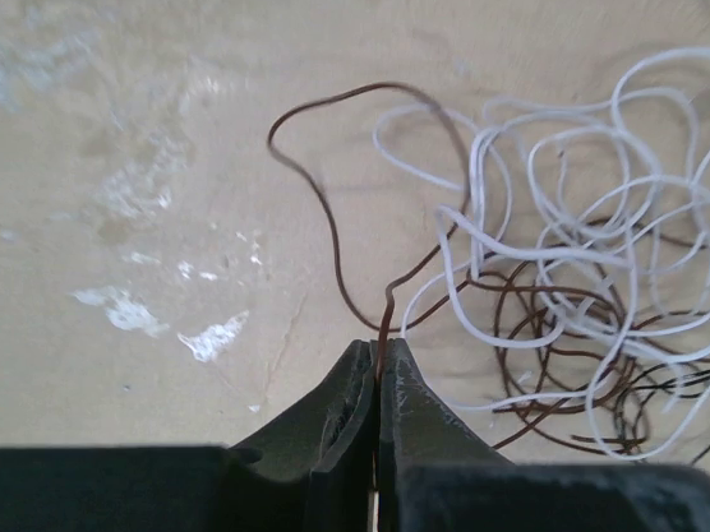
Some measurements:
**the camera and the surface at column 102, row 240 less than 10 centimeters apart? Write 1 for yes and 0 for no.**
0

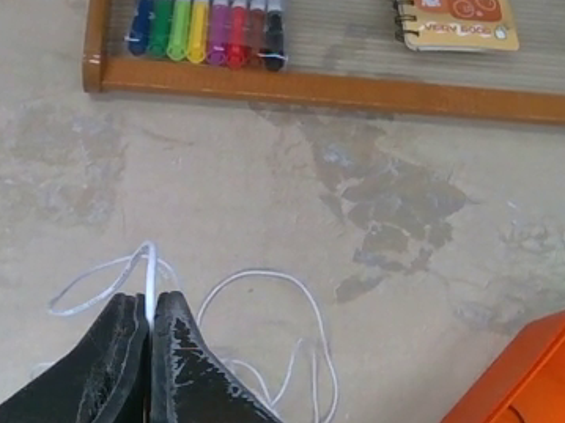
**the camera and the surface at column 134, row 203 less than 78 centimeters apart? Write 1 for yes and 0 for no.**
1

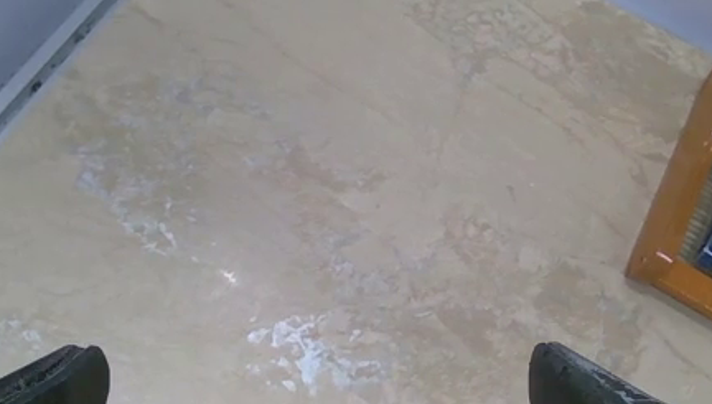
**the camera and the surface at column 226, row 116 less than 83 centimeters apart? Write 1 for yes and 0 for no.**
1

